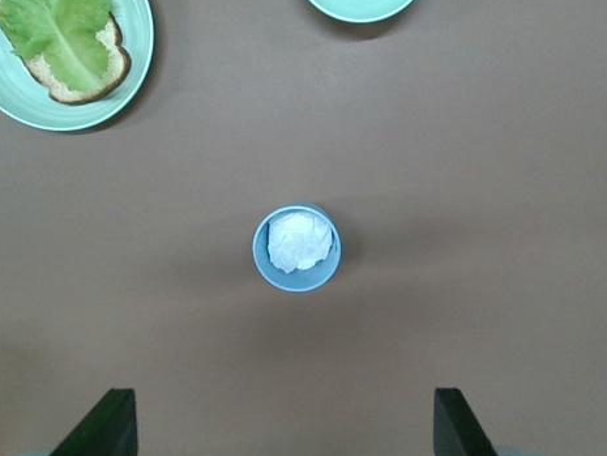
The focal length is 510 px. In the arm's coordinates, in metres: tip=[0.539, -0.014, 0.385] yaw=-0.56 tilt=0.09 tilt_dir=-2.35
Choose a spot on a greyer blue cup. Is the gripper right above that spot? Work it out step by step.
Greyer blue cup: pixel (310, 280)
Where the gripper would land: (316, 202)
Gap right in the image ≈ -0.006 m
Gap up in the image ≈ -0.066 m
Image right, in the arm's axes = (cos(yaw), sin(yaw)) = (cos(-0.56), sin(-0.56)) = (0.847, -0.531)
Image up, in the arm's axes = (-sin(yaw), cos(yaw)) = (0.531, 0.847)
Move = gap right × image right + gap up × image up = -0.006 × (0.847, -0.531) + (-0.066) × (0.531, 0.847) = (-0.040, -0.053) m
Goal = tip + move = (0.539, -0.014) + (-0.040, -0.053) = (0.499, -0.067) m
Distance to move = √((-0.040)² + (-0.053)²) = 0.066 m
Lined up (within 0.02 m)? 0.066 ≥ 0.02, so no
